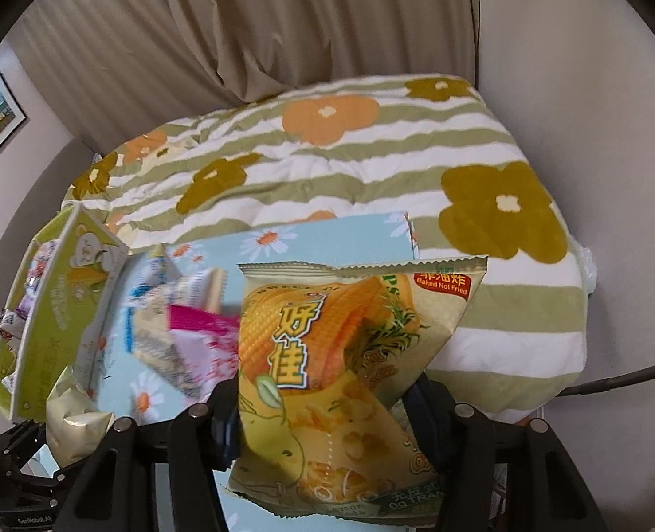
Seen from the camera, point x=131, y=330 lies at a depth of 6.2 inches.
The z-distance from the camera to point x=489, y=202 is 16.0 inches.
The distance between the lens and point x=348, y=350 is 2.7 inches.
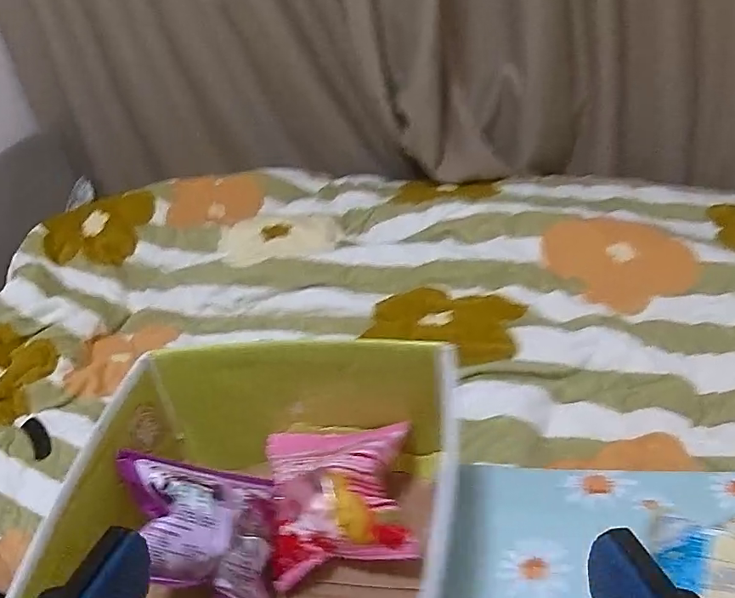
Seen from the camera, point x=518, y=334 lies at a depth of 28.3 inches.
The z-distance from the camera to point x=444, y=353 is 12.6 inches.
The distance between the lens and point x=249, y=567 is 11.4 inches.
